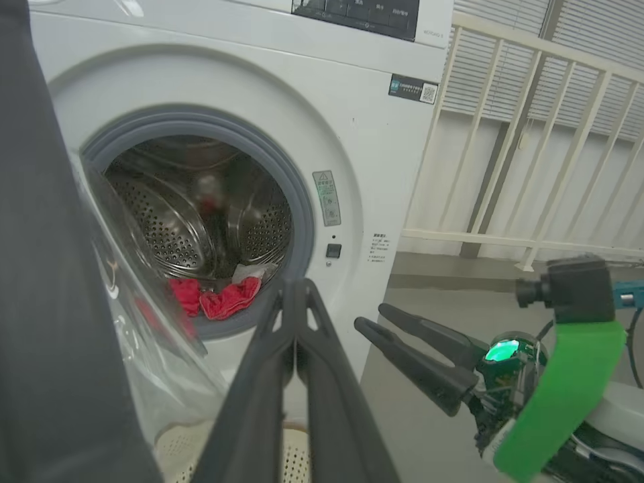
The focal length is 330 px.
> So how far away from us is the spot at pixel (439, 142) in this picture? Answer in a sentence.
The spot at pixel (439, 142) sits about 137.7 cm away.
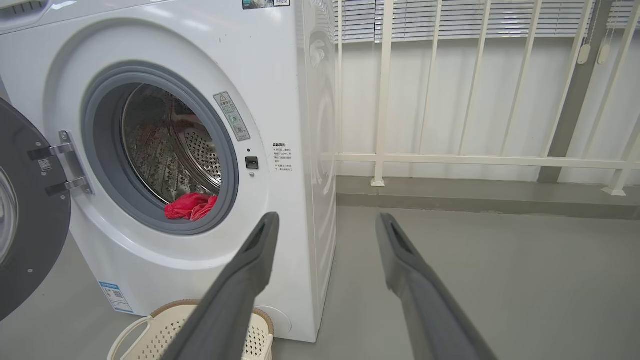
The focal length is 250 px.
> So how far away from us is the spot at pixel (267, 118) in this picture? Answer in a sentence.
The spot at pixel (267, 118) sits about 37.7 cm away.
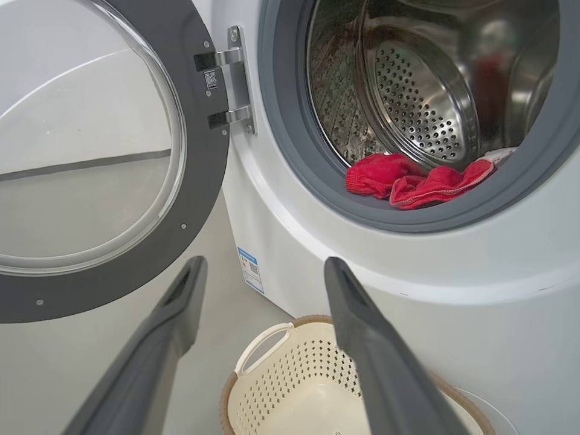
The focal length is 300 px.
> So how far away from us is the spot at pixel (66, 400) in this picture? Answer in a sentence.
The spot at pixel (66, 400) sits about 48.9 cm away.
